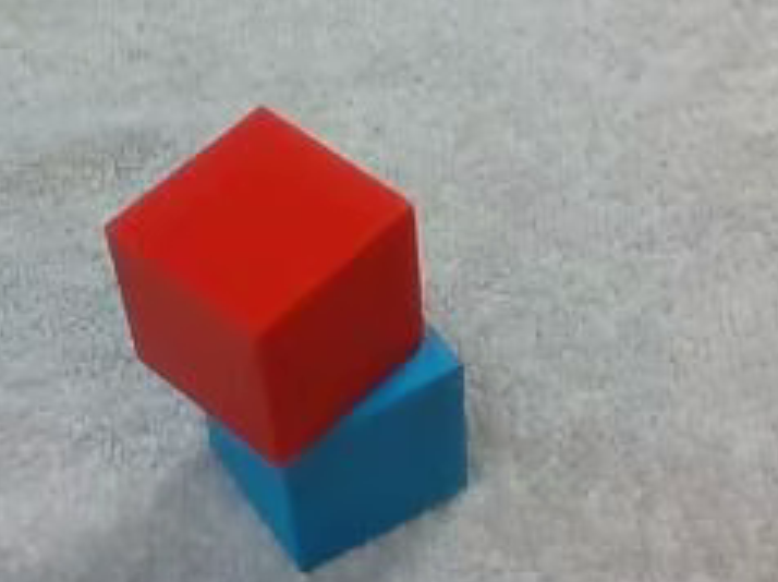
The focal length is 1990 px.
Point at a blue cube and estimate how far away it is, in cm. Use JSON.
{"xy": [344, 462], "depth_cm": 35.8}
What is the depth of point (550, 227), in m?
0.433
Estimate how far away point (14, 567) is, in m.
0.380
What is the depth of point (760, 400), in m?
0.396
